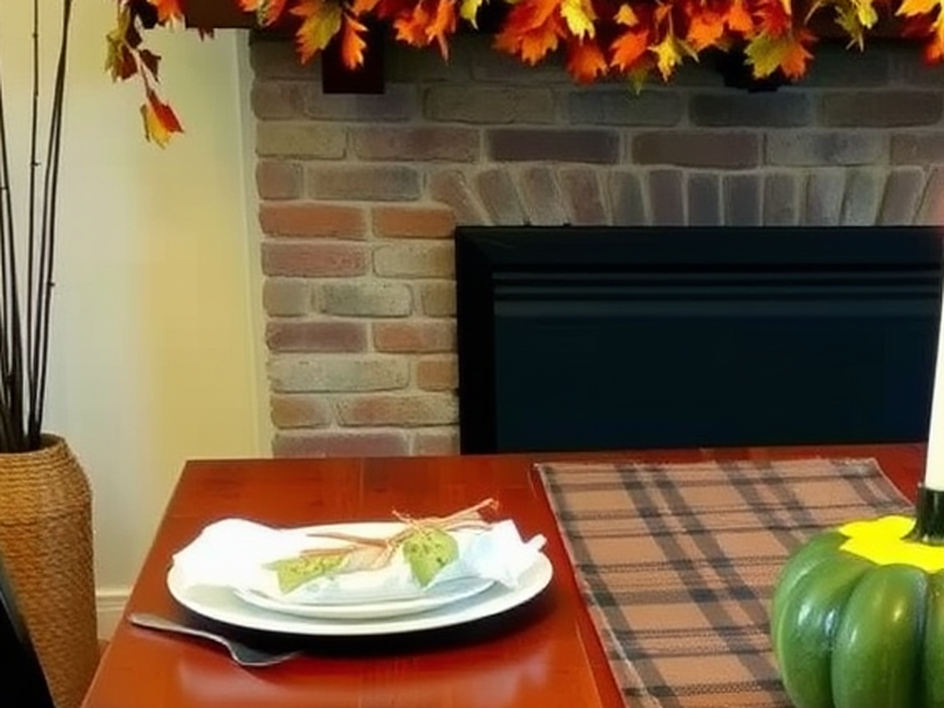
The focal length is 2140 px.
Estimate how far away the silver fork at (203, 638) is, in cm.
153.7
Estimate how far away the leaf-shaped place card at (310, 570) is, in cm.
157.4
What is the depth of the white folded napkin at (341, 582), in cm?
160.7
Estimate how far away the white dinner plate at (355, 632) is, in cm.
156.1
